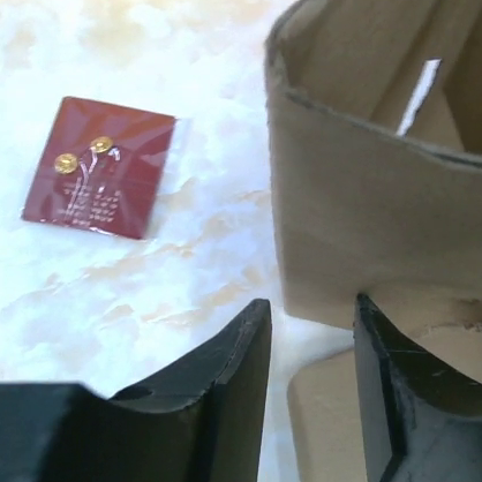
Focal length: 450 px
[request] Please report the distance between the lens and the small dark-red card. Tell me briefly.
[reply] Roughly 22.4 cm.
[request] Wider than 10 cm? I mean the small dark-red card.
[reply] No.
